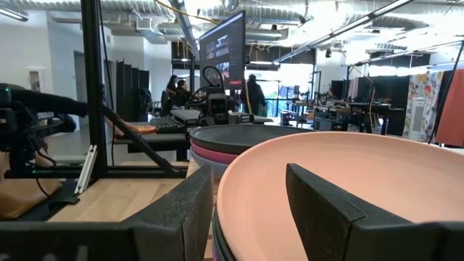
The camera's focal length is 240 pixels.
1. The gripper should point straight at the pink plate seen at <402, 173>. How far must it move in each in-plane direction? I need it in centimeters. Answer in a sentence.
Lining the jaws up with the pink plate seen at <402, 173> requires a translation of 13.9 centimeters to the right and 4.9 centimeters down.
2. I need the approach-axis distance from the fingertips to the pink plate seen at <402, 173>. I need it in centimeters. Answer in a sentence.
The forward distance from the fingertips along the gripper's axis to the pink plate seen at <402, 173> is 8.1 centimeters.
